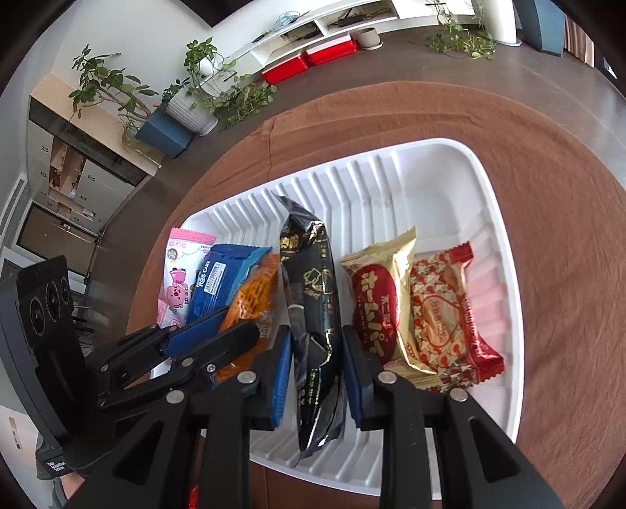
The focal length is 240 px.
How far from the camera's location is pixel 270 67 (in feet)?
4.204

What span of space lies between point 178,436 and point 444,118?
0.819 ft

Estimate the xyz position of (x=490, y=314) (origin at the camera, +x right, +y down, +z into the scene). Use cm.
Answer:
(8.0, 1.9, 8.6)

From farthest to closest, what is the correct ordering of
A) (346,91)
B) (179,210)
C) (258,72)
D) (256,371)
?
(258,72), (179,210), (346,91), (256,371)

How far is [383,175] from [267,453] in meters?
0.185

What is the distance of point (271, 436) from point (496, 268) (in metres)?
0.158

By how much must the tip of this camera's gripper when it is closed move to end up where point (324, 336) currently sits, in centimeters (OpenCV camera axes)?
(0.4, -0.8, -2.6)

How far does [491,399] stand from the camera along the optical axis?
0.073 metres

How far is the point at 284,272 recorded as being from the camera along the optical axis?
4.76 inches

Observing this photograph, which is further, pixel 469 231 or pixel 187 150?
pixel 187 150

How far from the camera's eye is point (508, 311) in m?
0.075

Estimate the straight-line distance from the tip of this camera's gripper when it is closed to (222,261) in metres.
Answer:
0.097

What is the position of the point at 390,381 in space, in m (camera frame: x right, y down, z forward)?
(0.026, 0.037, 0.072)

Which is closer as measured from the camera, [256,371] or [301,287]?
[256,371]

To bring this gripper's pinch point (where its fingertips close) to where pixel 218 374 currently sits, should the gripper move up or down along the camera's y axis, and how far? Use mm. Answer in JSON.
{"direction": "down", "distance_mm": 27}

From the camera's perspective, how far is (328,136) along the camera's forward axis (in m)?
0.203

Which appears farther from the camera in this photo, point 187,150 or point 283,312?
point 187,150

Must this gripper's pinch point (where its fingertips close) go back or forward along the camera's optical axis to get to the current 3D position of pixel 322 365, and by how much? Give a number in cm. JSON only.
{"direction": "back", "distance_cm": 2.9}

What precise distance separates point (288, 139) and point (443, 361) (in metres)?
0.244

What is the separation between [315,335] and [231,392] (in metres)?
0.047

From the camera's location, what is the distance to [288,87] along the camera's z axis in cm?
133.4

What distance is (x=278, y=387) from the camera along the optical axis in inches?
2.98

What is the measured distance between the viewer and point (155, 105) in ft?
4.512

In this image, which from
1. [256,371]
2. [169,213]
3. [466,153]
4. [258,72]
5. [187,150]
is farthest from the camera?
[187,150]

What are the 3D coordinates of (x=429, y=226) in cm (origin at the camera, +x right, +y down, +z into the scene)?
(7.0, -2.7, 13.1)

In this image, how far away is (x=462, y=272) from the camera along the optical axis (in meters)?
0.098

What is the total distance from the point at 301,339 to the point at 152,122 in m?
2.401
